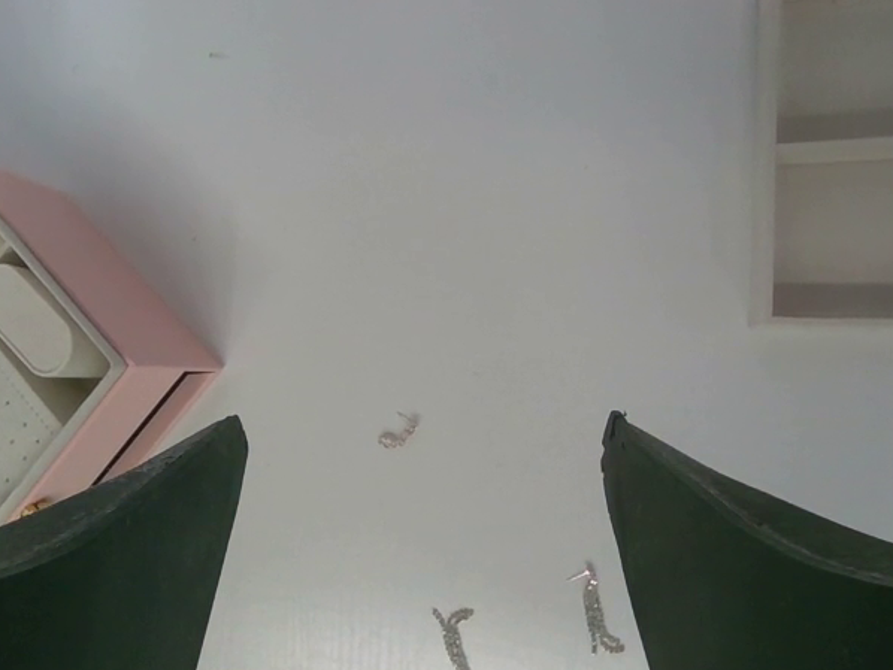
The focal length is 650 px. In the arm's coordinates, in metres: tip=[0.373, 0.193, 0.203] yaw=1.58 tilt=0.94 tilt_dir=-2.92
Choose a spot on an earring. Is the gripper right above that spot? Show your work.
Earring: at (601, 637)
Where the gripper would land: (522, 396)
Error right in the image: about 0.041 m
Error up in the image: about -0.122 m
Image right, in the arm's axes = (cos(yaw), sin(yaw)) = (cos(1.58), sin(1.58)) = (-0.009, 1.000)
Image up, in the arm's axes = (-sin(yaw), cos(yaw)) = (-1.000, -0.009)
Move = error right * image right + error up * image up = 0.041 * (-0.009, 1.000) + (-0.122) * (-1.000, -0.009) = (0.122, 0.042) m
New position = tip + move = (0.373, 0.193) + (0.122, 0.042) = (0.495, 0.235) m
Distance to move = sqrt(0.122^2 + 0.042^2) = 0.129 m
Lined up (within 0.02 m)? 0.129 >= 0.02, so no
